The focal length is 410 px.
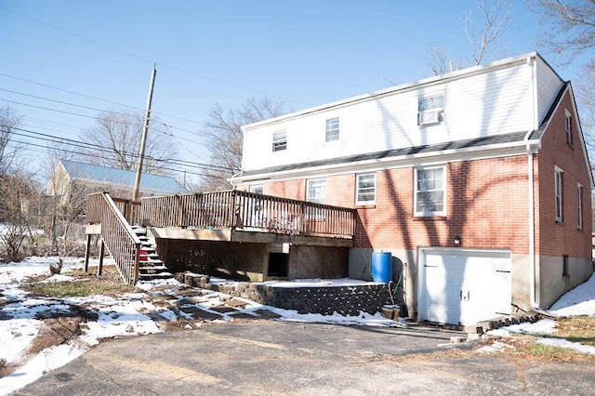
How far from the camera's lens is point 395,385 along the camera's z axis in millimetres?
4898

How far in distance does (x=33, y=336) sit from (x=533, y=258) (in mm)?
11075

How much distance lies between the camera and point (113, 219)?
499 inches

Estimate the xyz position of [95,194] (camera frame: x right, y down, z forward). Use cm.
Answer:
(-704, -11, 1428)

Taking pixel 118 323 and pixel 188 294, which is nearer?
pixel 118 323

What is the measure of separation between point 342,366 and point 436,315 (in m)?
7.84

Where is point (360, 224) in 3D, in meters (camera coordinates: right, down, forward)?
(2.23, 0.94, 14.56)

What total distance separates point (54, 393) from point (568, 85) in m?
16.0

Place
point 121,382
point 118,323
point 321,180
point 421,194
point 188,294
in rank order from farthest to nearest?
point 321,180 > point 421,194 > point 188,294 > point 118,323 > point 121,382

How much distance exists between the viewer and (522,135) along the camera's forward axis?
447 inches

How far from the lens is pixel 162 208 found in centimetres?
1305

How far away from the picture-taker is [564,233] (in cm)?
1295

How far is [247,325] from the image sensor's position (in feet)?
27.9

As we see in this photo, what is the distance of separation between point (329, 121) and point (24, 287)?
11.6 m

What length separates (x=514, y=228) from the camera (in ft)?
36.7

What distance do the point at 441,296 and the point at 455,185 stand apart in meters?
3.41

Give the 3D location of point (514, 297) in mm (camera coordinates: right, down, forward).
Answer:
(5780, 2636, 10922)

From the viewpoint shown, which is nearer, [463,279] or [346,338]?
[346,338]

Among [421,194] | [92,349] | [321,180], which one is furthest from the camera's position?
[321,180]

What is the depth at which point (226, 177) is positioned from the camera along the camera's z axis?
39.6m

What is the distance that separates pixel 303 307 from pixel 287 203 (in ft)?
10.8

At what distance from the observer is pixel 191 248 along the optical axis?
1451 cm

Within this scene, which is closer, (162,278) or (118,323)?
(118,323)
